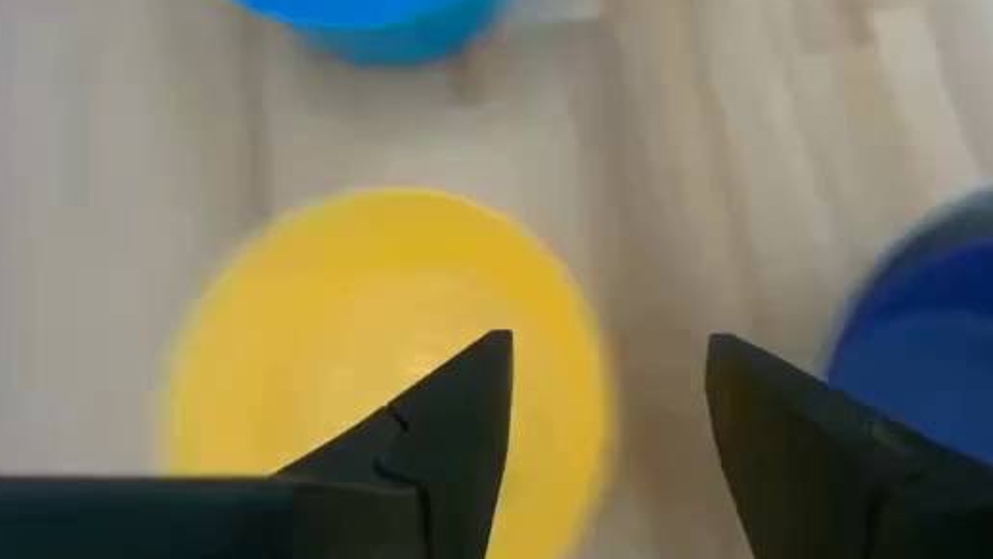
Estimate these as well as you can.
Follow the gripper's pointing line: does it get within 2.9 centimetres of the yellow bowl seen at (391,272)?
no
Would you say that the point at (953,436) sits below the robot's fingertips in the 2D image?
Yes.
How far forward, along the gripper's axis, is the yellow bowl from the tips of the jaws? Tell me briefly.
Something like 9.0 centimetres.
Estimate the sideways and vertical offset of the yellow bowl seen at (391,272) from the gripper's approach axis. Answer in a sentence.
It's 6.6 centimetres left and 2.2 centimetres down in the gripper's frame.
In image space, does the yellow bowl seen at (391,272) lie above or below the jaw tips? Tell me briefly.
In the 2D image, the yellow bowl seen at (391,272) is above the jaw tips.
